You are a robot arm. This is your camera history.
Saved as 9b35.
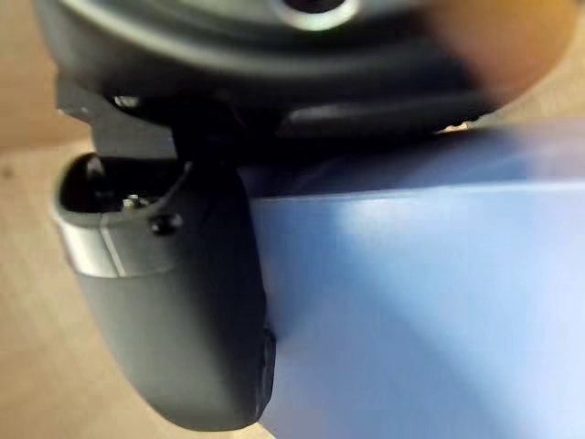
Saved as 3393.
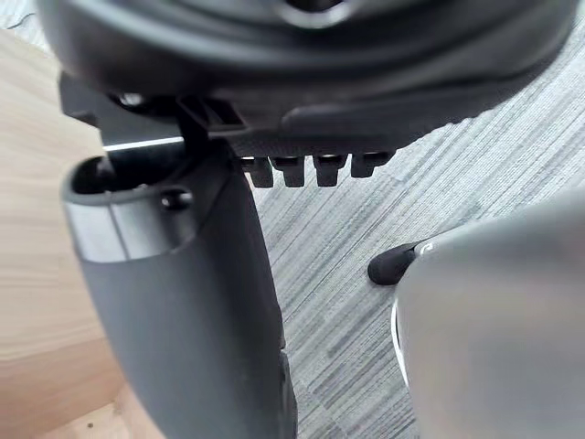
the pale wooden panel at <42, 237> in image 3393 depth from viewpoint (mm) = 359
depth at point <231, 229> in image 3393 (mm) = 62
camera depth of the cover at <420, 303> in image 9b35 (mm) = 63
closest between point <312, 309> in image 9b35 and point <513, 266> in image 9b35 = point <513, 266> in image 9b35
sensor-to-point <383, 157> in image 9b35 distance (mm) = 73
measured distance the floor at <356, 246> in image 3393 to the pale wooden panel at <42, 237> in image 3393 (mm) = 536
